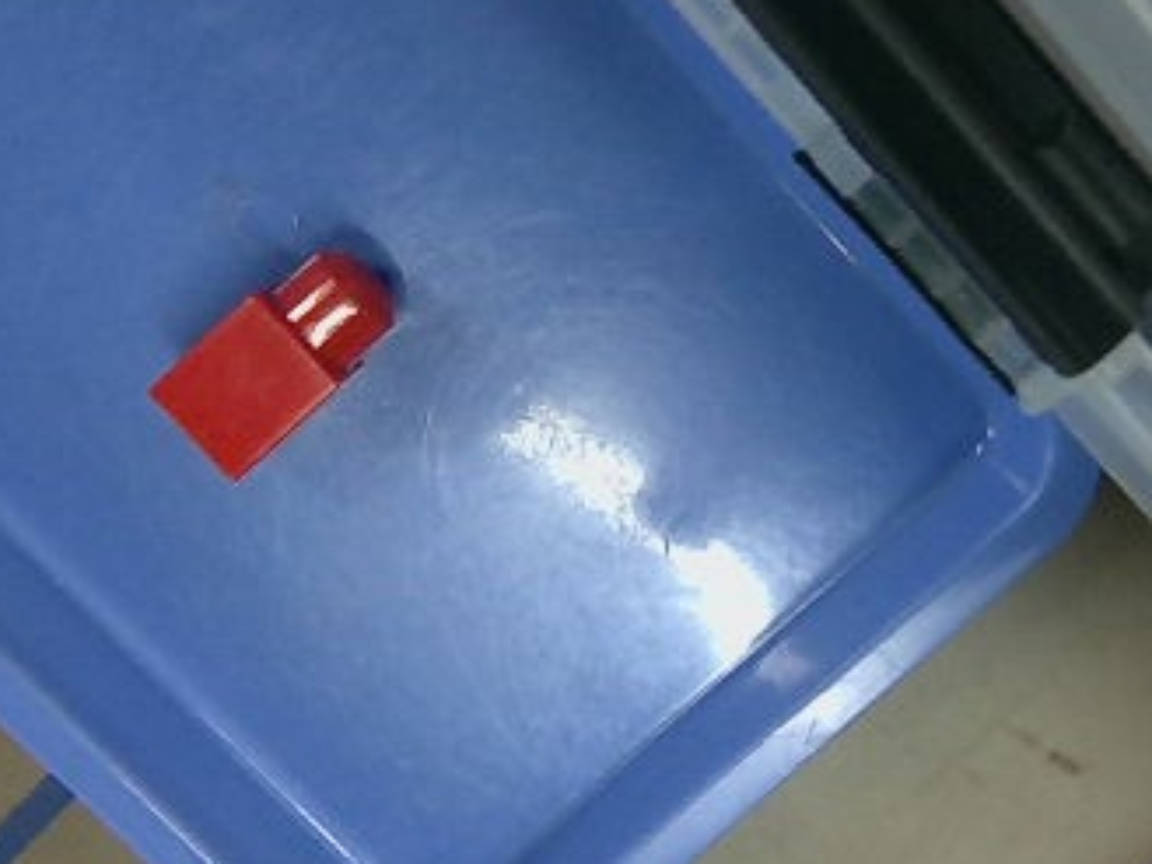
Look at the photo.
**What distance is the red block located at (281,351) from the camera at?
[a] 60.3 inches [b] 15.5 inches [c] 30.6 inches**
b

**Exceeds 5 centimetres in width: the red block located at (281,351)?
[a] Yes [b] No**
b

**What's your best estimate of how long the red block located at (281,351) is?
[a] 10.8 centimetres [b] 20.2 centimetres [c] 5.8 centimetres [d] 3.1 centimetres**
c

